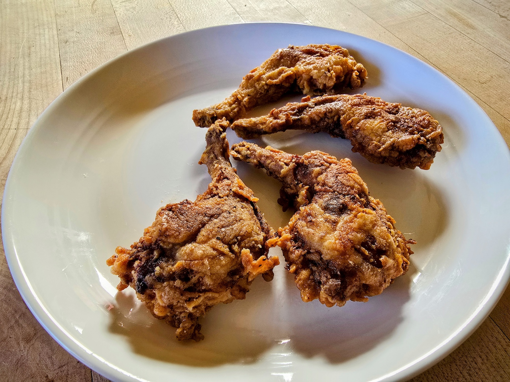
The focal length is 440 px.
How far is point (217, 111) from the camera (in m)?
0.307
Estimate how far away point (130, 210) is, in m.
0.273
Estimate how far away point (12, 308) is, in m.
0.243
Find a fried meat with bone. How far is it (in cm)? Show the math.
Location: (200, 248)
Edges: (157, 316), (241, 181)
Apparent size = √((241 − 157)² + (316 − 181)²) = 159 px
Physical size ≈ 8.0 cm
Distance from the camera = focal length × physical size / apparent size = 440 × 8.0 / 159 = 22.1 cm
